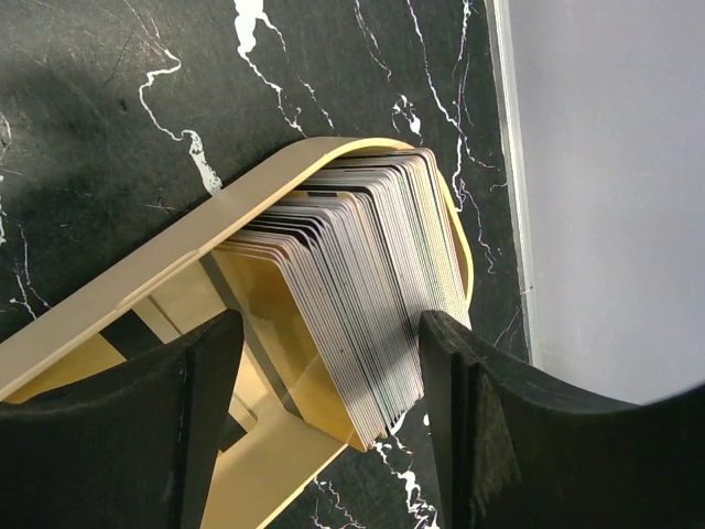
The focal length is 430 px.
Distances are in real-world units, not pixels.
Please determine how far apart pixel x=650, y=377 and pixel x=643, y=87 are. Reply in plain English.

The 3D distance between pixel x=650, y=377 and pixel x=643, y=87 comes to 7.5 inches.

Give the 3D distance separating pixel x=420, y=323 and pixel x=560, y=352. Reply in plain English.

Measured in 3D, the distance from pixel x=420, y=323 to pixel x=560, y=352 is 9.5 inches.

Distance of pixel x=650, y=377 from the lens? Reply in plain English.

The camera sees pixel x=650, y=377 at a depth of 11.3 inches.

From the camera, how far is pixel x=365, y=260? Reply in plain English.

The depth of pixel x=365, y=260 is 5.1 inches.

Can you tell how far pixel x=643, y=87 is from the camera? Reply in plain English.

Measured from the camera, pixel x=643, y=87 is 8.0 inches away.

